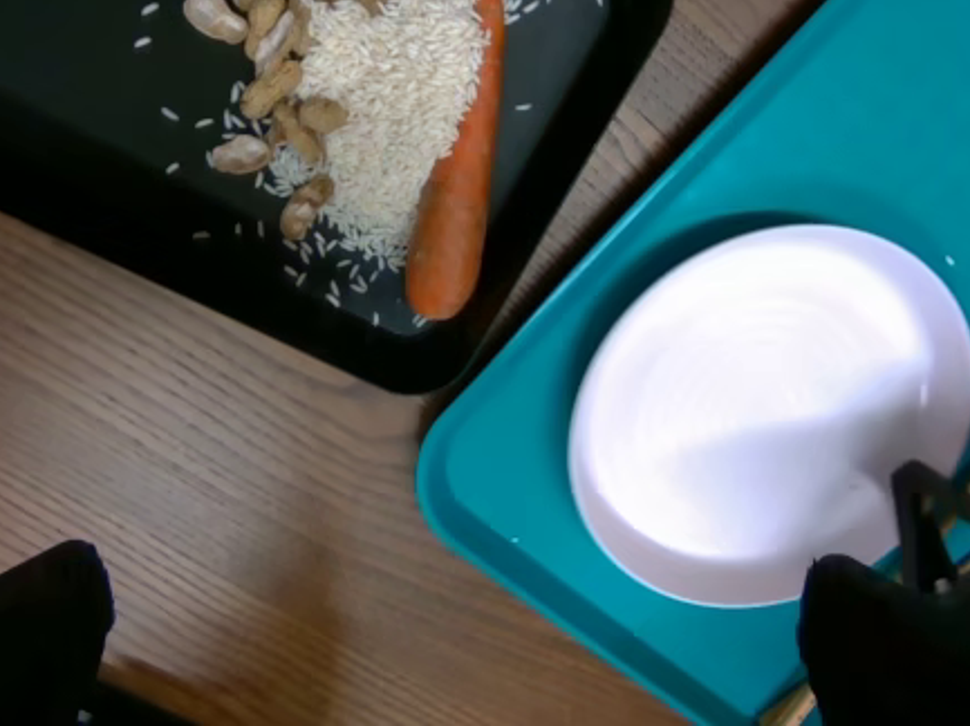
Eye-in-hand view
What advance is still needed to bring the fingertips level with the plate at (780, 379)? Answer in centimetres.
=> About 21.7 centimetres along the axis.
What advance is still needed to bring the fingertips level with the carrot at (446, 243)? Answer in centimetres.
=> About 19.2 centimetres along the axis.
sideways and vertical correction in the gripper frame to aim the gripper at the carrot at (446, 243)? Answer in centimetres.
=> Shift 0.3 centimetres left and 2.2 centimetres down.
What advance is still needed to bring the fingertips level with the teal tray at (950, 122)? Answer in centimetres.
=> About 24.3 centimetres along the axis.
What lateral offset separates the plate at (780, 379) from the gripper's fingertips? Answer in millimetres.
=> Around 148 millimetres right.
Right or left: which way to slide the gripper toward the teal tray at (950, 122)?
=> Right.
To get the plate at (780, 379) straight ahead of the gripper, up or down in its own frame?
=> Move the gripper down.
